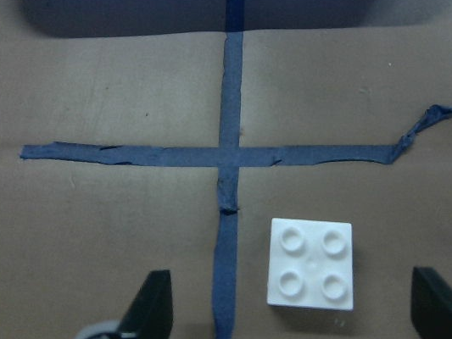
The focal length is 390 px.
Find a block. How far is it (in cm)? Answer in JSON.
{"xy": [310, 268], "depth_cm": 15.1}
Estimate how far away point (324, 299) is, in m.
0.15
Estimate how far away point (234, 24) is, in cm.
21.9
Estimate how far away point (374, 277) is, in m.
0.17
